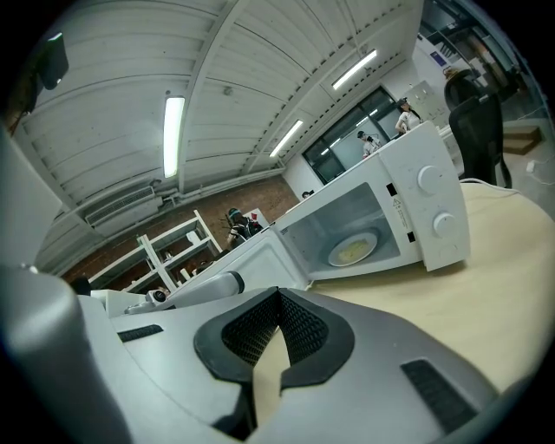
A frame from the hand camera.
Say the depth of point (270, 294).
[A] 22 cm
[B] 14 cm
[C] 9 cm
-> C
How far off is point (192, 270) from whoever took this picture?
[A] 116 cm
[B] 168 cm
-> B
What's the distance to point (228, 268) from the camera position?
[A] 61 cm
[B] 131 cm
[C] 29 cm
-> C
If I'm looking through this camera, how far away is point (369, 147)?
[A] 122 cm
[B] 214 cm
-> B
Any idea how far point (303, 312) is from point (270, 294)?
-> 3 cm.
Tell me the distance from the viewpoint to point (303, 312).
[A] 15 cm
[B] 7 cm
-> B
